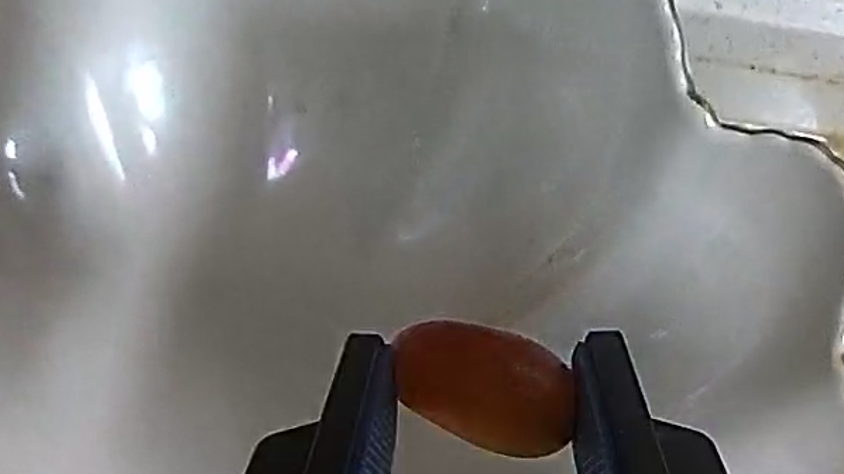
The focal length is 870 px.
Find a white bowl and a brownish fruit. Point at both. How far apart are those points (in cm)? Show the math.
White bowl: at (215, 143), depth ≈ 21.6 cm
Brownish fruit: at (497, 391), depth ≈ 11.3 cm
Offset across the image ≈ 7.7 cm
Depth offset = 21.6 - 11.3 = 10.3 cm
Total distance = √(offset across the image² + depth offset²) = √(7.7² + 10.3²) = 12.9 cm
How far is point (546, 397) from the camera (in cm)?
11.3
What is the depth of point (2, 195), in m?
0.204
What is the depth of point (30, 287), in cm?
20.4
